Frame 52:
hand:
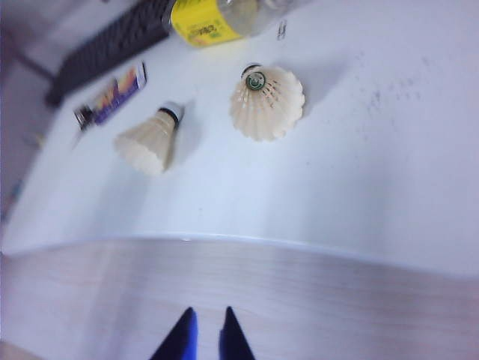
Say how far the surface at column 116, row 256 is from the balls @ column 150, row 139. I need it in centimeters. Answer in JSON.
{"answer_cm": 19.2}
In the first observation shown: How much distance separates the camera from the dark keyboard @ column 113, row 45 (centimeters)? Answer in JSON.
{"answer_cm": 58.2}
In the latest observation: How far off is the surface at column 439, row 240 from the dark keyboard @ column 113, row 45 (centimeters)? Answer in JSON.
{"answer_cm": 57.6}
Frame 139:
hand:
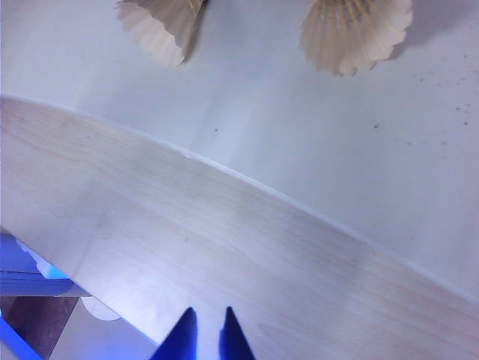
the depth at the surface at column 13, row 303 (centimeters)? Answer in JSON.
{"answer_cm": 133.1}
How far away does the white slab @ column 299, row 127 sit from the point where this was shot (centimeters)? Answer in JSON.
{"answer_cm": 22.5}
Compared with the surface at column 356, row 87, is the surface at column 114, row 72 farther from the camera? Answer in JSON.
{"answer": true}
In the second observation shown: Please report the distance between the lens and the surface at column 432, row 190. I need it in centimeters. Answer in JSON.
{"answer_cm": 18.4}
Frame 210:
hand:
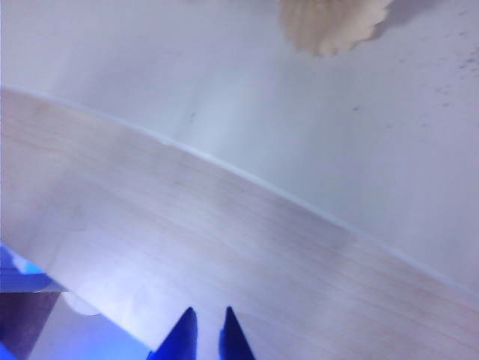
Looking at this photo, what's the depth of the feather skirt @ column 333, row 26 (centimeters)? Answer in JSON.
{"answer_cm": 21.7}
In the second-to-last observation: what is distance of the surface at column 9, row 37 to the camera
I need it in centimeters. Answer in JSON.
{"answer_cm": 41.4}
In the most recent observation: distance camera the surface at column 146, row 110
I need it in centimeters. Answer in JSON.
{"answer_cm": 25.8}
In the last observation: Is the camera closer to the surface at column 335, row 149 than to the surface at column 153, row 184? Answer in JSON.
{"answer": true}
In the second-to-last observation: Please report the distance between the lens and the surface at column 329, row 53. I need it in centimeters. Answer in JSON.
{"answer_cm": 22.6}
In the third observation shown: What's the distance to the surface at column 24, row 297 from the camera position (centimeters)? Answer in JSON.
{"answer_cm": 123.5}
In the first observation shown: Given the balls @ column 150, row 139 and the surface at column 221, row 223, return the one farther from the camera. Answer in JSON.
{"answer": "balls @ column 150, row 139"}
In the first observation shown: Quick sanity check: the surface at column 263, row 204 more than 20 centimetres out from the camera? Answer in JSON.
{"answer": true}
